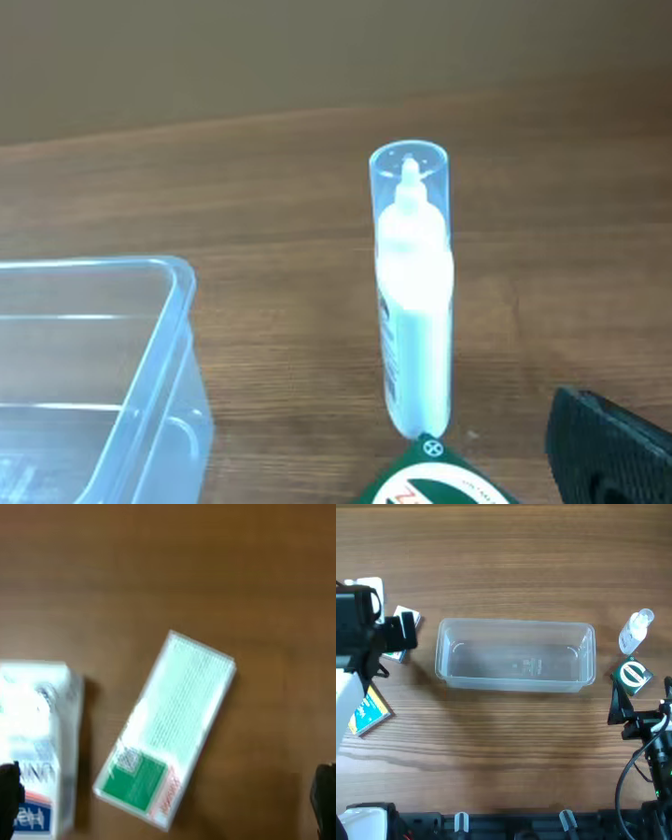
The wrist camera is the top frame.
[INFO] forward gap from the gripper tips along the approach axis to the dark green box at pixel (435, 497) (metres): 0.082
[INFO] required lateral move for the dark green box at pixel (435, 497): right
